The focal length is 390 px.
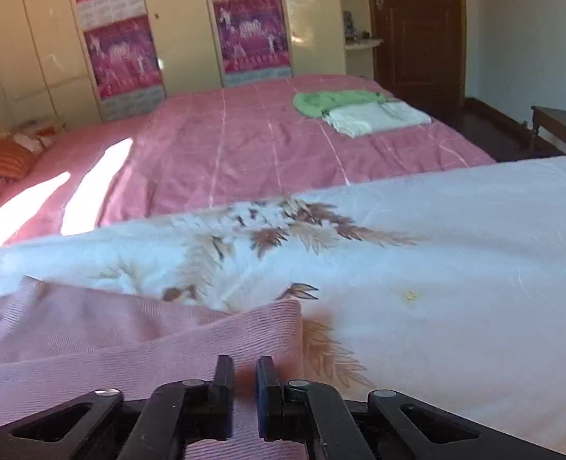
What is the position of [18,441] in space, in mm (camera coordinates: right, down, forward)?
(-49, 38, 52)

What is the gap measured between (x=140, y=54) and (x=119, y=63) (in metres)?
0.130

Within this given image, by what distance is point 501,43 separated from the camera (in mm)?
2336

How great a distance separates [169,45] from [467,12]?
221.4cm

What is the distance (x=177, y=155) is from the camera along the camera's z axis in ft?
3.395

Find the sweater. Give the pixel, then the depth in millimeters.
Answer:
(89, 328), 201 millimeters

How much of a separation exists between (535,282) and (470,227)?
0.201 ft

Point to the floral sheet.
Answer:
(483, 276)

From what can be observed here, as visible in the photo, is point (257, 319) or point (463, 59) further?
point (463, 59)

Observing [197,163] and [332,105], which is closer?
[197,163]

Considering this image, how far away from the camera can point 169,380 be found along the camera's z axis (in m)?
0.167

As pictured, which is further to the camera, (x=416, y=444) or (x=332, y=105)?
(x=332, y=105)

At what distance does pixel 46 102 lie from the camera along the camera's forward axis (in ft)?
6.419

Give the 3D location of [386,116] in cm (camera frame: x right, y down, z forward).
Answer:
(30.9, -34.1, 111.5)

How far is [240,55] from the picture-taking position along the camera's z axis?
208.0 centimetres

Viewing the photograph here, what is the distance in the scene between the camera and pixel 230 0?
6.208 feet

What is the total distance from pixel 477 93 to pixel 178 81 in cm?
232.8

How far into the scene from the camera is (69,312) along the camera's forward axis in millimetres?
211

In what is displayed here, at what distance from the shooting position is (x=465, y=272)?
0.694 feet
